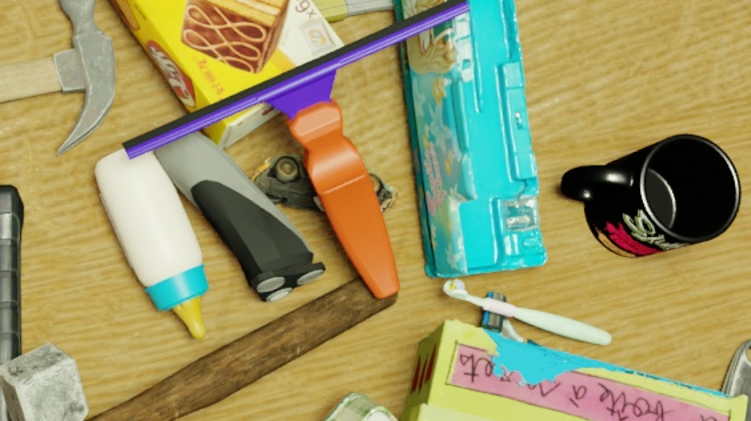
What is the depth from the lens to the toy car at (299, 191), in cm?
91.7
